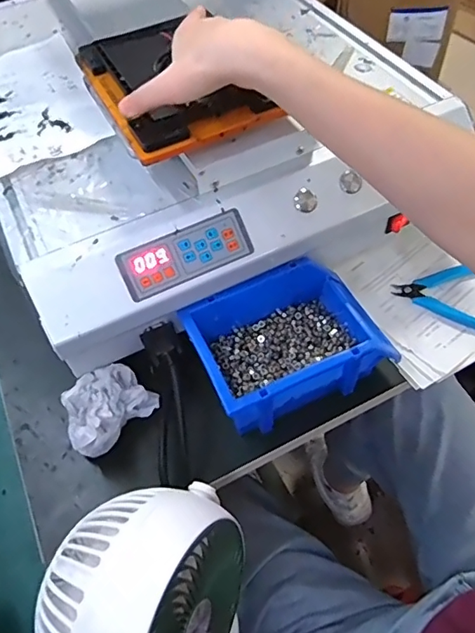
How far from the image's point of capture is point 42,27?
2.220ft

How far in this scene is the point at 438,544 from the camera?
23.53 inches

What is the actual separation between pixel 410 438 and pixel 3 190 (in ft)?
1.725

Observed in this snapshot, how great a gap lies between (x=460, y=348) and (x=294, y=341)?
17.0 cm

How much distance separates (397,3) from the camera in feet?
3.318

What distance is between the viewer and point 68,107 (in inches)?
21.54

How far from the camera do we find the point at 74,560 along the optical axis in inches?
11.94

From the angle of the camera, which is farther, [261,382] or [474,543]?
[474,543]

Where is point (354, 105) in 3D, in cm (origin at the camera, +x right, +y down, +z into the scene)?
(7.6, -13.8, 32.9)

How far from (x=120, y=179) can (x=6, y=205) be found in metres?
0.108

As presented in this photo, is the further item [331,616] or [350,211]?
[331,616]

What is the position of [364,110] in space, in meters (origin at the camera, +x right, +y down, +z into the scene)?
(0.083, -0.134, 0.328)

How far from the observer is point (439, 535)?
1.958 ft

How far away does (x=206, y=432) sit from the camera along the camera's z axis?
46.8 cm

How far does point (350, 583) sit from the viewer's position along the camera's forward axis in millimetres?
638

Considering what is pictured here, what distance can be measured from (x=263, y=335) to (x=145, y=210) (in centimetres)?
17.5

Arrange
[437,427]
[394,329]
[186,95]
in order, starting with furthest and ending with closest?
[437,427] > [394,329] > [186,95]

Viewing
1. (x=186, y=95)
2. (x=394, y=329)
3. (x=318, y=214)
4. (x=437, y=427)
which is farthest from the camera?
(x=437, y=427)

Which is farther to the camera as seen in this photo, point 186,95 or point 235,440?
point 235,440

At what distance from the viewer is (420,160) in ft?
1.075

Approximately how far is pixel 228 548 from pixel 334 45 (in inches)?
21.85

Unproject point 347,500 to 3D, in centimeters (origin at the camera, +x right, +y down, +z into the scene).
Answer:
(21.1, 35.4, 96.9)

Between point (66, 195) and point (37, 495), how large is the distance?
278 mm
